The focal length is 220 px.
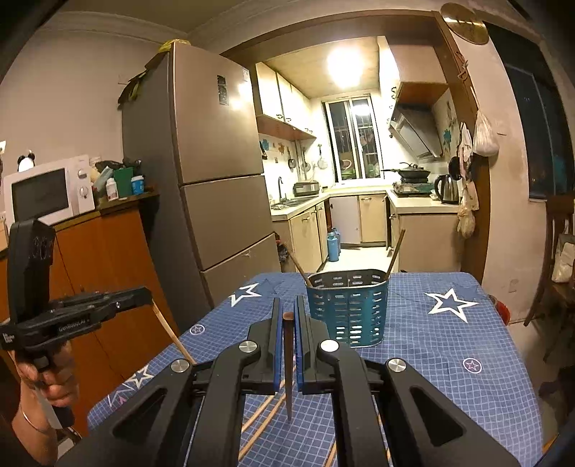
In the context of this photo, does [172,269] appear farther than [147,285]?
Yes

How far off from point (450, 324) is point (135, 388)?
68.9 cm

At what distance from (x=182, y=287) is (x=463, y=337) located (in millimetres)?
1069

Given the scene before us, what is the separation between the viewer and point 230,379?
0.203 ft

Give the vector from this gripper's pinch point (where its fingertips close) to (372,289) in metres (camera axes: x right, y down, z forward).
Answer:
(0.143, 0.039, 0.217)

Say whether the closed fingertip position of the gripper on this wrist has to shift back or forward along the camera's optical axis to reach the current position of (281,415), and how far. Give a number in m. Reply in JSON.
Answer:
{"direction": "forward", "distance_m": 0.136}

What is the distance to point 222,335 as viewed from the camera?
49.3cm

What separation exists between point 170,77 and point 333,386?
1.059m

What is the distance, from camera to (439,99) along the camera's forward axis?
1.199 metres

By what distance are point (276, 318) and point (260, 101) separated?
6.588 feet

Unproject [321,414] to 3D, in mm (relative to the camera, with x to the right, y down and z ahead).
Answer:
(53, 254, 258)

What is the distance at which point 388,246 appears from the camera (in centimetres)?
269.3

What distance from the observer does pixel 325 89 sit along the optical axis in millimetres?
2573

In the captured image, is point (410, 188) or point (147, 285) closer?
point (147, 285)

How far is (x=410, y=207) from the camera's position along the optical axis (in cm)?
130.1

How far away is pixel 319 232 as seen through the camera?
7.944 feet

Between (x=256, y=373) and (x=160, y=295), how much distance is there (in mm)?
1022

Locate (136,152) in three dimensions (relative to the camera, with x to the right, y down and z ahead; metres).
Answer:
(-0.770, -0.473, 0.872)

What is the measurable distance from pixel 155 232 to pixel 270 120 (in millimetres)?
1556

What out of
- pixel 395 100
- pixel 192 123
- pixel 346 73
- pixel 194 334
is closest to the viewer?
pixel 194 334

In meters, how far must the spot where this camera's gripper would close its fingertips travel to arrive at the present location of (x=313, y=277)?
0.294

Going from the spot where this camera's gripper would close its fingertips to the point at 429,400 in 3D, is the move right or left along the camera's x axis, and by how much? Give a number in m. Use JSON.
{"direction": "right", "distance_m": 0.045}

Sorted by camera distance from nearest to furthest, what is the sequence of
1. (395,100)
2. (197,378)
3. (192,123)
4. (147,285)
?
(197,378), (192,123), (147,285), (395,100)

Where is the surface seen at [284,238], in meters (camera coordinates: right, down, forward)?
(-0.015, -0.048, 1.747)

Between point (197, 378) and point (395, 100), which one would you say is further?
point (395, 100)

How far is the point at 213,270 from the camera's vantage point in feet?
2.897

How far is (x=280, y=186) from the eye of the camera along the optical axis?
2.467m
